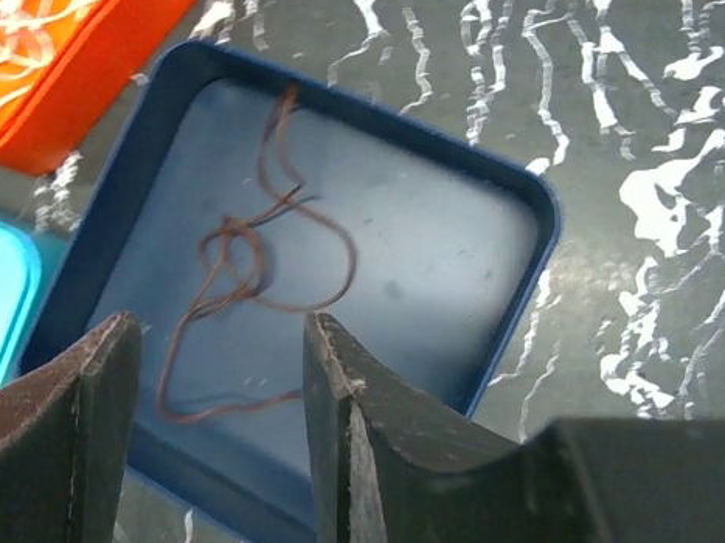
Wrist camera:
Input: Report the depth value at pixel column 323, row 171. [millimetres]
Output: About 330 millimetres.
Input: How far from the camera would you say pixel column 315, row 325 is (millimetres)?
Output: About 135 millimetres.
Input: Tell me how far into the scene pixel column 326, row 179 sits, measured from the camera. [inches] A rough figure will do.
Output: About 13 inches.
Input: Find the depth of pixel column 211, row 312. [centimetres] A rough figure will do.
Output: About 33 centimetres.
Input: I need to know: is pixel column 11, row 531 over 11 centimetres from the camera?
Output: No.
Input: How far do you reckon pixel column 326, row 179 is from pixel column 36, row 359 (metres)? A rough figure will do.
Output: About 0.16 metres.
